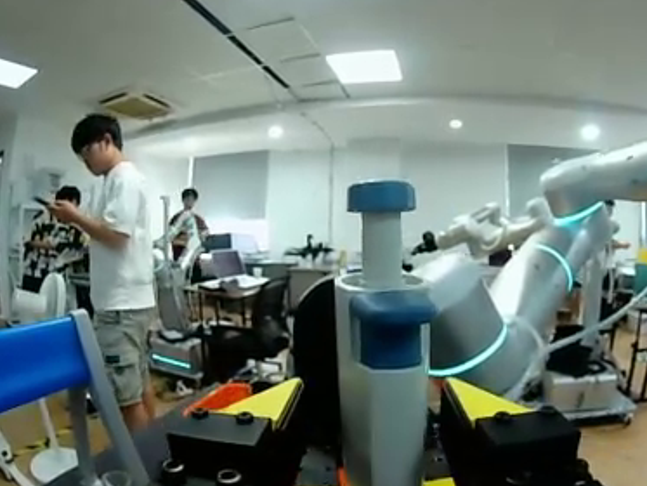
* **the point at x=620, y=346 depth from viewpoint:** 8.7 ft.
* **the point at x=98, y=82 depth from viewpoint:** 9.6 ft.
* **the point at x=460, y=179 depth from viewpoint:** 16.2 ft.
